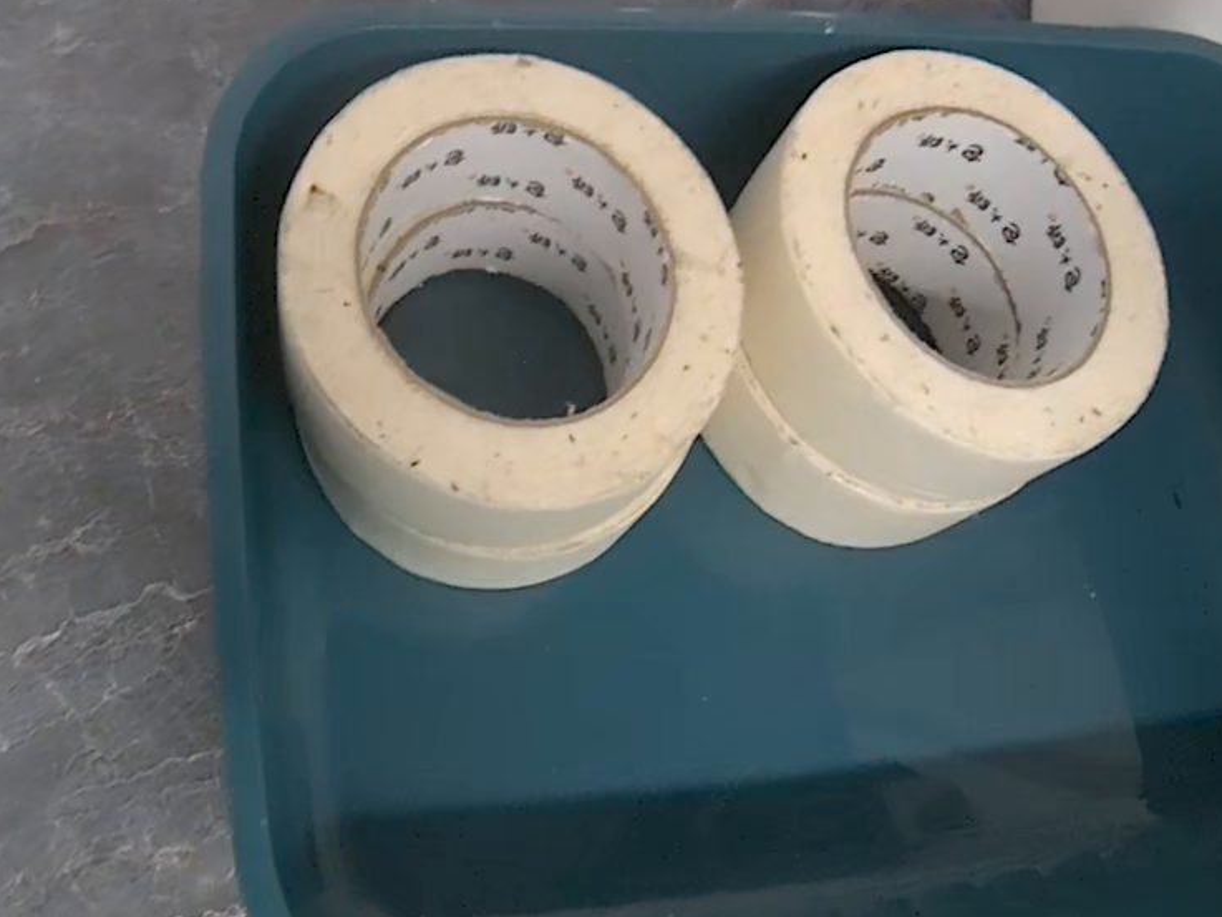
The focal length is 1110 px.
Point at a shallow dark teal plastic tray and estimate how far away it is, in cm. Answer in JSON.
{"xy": [735, 796], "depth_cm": 31.5}
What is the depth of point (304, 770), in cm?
29.4
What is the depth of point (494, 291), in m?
0.35
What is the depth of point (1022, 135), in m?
0.32
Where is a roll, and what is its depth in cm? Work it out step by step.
Location: (491, 161)
Endpoints: (282, 333), (740, 307)
Span in the image = √((740 − 282)² + (333 − 307)²) = 459 px
Real span ≈ 11.3 cm
Depth = focal length × real span ÷ span in the image = 1110 × 11.3 ÷ 459 = 27.3 cm
